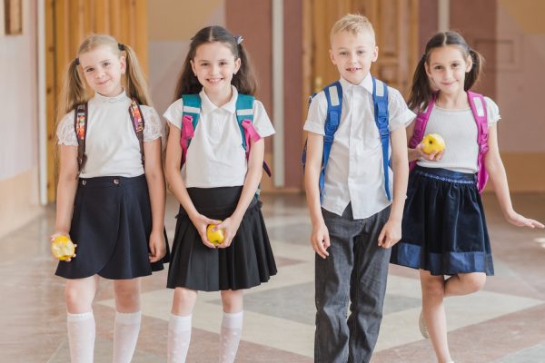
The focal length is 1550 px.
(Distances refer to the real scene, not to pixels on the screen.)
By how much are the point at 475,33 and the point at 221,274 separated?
9963 mm

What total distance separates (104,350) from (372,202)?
1577 millimetres

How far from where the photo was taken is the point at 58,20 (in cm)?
1311

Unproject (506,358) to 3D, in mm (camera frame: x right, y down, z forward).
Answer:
(882, 666, 5831)

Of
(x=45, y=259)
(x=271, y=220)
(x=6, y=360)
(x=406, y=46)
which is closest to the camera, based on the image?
(x=6, y=360)

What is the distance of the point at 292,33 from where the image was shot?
48.2ft

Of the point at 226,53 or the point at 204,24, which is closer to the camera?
the point at 226,53

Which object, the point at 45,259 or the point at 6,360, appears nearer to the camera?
the point at 6,360

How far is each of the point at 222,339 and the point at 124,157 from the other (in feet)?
2.21

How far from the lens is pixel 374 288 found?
16.0 feet

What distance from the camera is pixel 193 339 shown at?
6.22m

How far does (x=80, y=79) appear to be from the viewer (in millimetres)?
5037

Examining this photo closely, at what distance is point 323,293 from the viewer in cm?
481

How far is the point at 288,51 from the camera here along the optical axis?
1473 cm

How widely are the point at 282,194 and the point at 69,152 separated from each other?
32.4ft

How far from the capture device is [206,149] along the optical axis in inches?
189

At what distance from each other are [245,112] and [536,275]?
12.9ft

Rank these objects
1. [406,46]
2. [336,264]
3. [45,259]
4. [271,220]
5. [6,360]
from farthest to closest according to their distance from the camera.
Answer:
[406,46], [271,220], [45,259], [6,360], [336,264]

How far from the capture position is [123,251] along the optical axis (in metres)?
4.84

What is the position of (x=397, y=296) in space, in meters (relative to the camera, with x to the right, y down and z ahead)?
(0.61, 0.56, 7.54)

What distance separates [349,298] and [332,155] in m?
0.47

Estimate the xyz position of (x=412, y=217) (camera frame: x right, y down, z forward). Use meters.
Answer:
(0.47, 0.12, 5.14)

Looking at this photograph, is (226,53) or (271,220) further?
(271,220)
